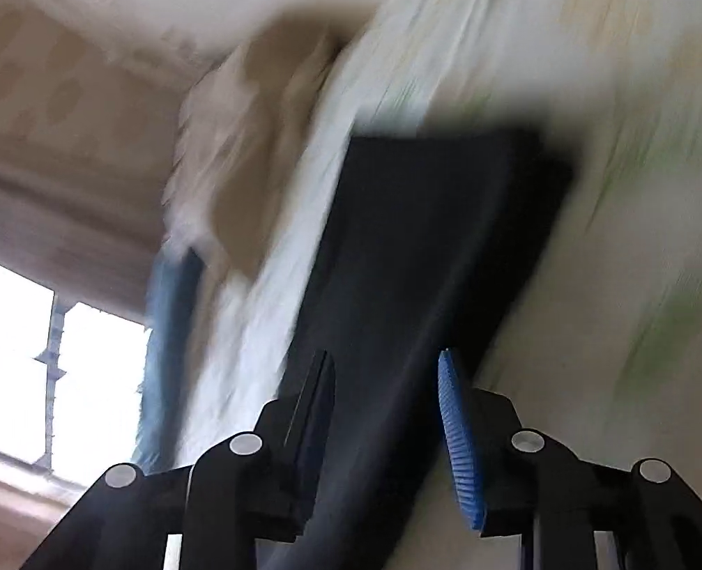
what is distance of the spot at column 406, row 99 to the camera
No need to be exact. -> ~10 inches
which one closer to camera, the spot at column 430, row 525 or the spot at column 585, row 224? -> The spot at column 585, row 224
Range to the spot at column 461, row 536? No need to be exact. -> ~5 inches
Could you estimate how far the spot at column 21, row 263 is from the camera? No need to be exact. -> ~54 inches
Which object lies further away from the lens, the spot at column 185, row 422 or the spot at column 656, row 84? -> The spot at column 185, row 422
